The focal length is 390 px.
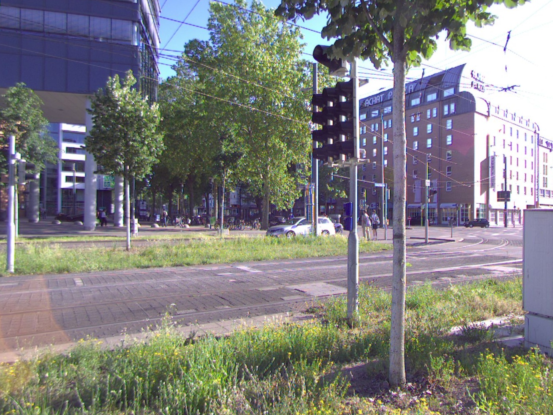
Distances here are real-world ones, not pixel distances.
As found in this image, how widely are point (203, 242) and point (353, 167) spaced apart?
1245 cm

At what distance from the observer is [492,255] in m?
14.7

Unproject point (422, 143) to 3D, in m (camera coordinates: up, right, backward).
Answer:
(12.06, 28.80, -75.49)

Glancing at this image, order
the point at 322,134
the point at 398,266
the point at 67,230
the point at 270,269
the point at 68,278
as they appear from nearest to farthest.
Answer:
the point at 322,134 < the point at 68,278 < the point at 270,269 < the point at 398,266 < the point at 67,230

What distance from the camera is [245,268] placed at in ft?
36.7

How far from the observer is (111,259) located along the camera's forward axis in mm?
12487

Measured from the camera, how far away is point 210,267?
11.4 metres

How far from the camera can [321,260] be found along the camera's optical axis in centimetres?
1294

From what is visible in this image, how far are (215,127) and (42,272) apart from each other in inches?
962

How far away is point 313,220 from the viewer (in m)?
21.9

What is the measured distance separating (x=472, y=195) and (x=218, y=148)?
180ft

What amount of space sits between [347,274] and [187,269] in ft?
14.6

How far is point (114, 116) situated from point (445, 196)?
67814mm

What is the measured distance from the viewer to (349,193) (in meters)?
5.77

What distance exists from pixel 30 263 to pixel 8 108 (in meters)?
14.7

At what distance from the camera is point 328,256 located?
14229 mm

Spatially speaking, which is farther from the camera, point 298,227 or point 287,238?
point 298,227

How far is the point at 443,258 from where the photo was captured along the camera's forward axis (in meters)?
13.5

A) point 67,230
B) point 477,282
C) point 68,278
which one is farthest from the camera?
point 67,230

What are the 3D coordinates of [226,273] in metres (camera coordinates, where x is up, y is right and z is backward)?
(-1.67, -1.30, -10.53)

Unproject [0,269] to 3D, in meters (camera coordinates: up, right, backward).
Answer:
(-1.50, -6.92, -10.42)

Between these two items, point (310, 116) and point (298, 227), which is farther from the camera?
point (298, 227)

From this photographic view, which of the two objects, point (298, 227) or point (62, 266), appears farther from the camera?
point (298, 227)
